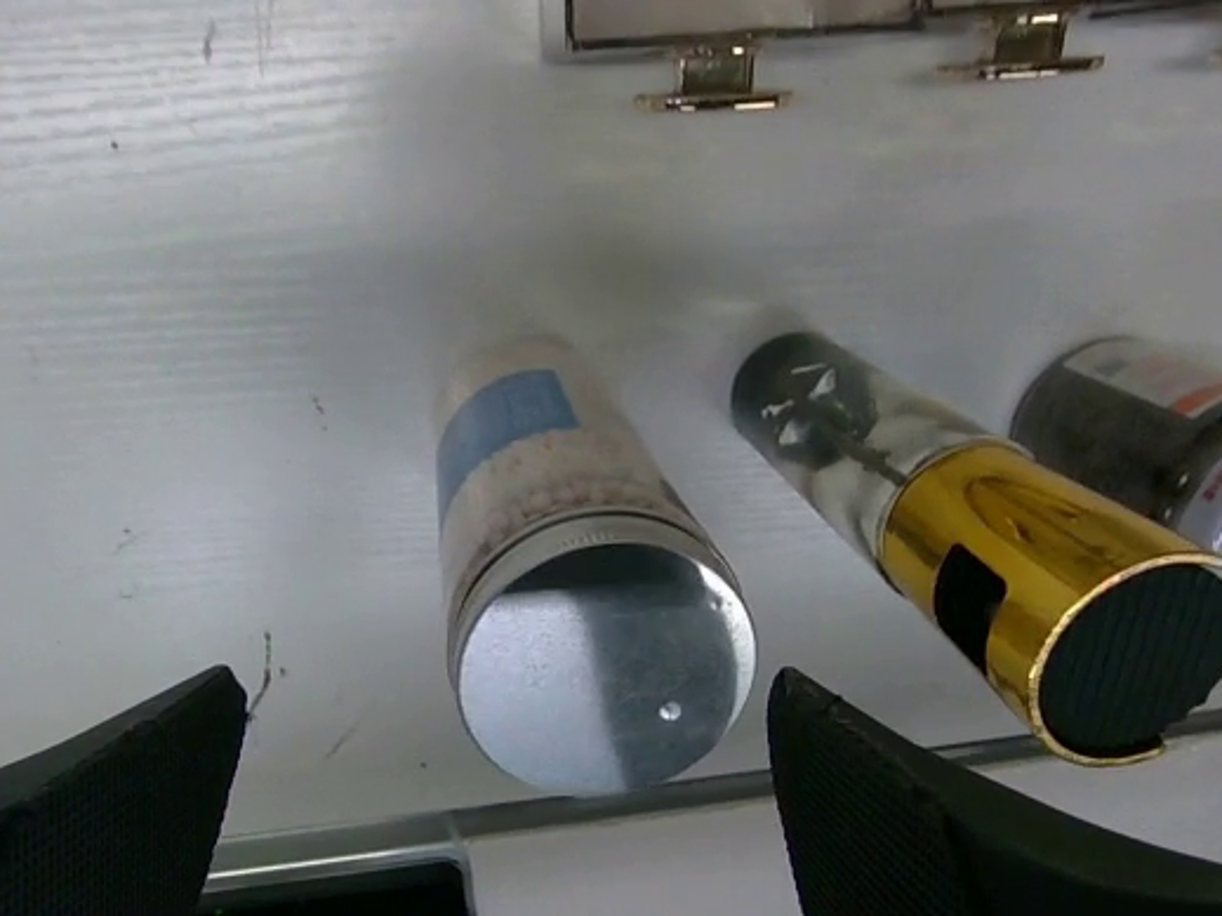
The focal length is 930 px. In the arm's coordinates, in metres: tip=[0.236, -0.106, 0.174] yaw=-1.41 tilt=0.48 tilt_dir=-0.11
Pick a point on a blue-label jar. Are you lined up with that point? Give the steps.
Blue-label jar: at (573, 589)
Going straight down, the gripper lands at: (489, 625)
Gap right in the image ~ 0.014 m
Gap up in the image ~ 0.007 m
Image right, in the arm's axes = (cos(yaw), sin(yaw)) = (cos(-1.41), sin(-1.41)) = (0.160, -0.987)
Image up, in the arm's axes = (-sin(yaw), cos(yaw)) = (0.987, 0.160)
Move = gap right * image right + gap up * image up = 0.014 * (0.160, -0.987) + 0.007 * (0.987, 0.160) = (0.009, -0.013) m
Target = tip + move = (0.236, -0.106) + (0.009, -0.013) = (0.245, -0.119) m
Length of the move = sqrt(0.009**2 + (-0.013)**2) = 0.016 m
Lined up (within 0.02 m)? 0.016 < 0.02, so yes
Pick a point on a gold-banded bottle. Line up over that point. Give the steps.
Gold-banded bottle: at (1008, 578)
Going straight down, the gripper lands at: (489, 625)
Gap right in the image ~ 0.094 m
Gap up in the image ~ 0.008 m
Image right, in the arm's axes = (cos(yaw), sin(yaw)) = (cos(-1.41), sin(-1.41)) = (0.160, -0.987)
Image up, in the arm's axes = (-sin(yaw), cos(yaw)) = (0.987, 0.160)
Move = gap right * image right + gap up * image up = 0.094 * (0.160, -0.987) + 0.008 * (0.987, 0.160) = (0.023, -0.091) m
Target = tip + move = (0.236, -0.106) + (0.023, -0.091) = (0.259, -0.197) m
Length of the move = sqrt(0.023**2 + (-0.091)**2) = 0.094 m
Lined up to begin with (within 0.02 m)? 0.094 >= 0.02, so no
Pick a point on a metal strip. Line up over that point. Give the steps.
Metal strip: at (726, 797)
Going straight down, the gripper lands at: (489, 625)
Gap right in the image ~ 0.108 m
Gap up in the image ~ -0.165 m
Image right, in the arm's axes = (cos(yaw), sin(yaw)) = (cos(-1.41), sin(-1.41)) = (0.160, -0.987)
Image up, in the arm's axes = (-sin(yaw), cos(yaw)) = (0.987, 0.160)
Move = gap right * image right + gap up * image up = 0.108 * (0.160, -0.987) + (-0.165) * (0.987, 0.160) = (-0.146, -0.133) m
Target = tip + move = (0.236, -0.106) + (-0.146, -0.133) = (0.090, -0.239) m
Length of the move = sqrt((-0.146)**2 + (-0.133)**2) = 0.197 m
Lined up to begin with (within 0.02 m)? 0.197 >= 0.02, so no
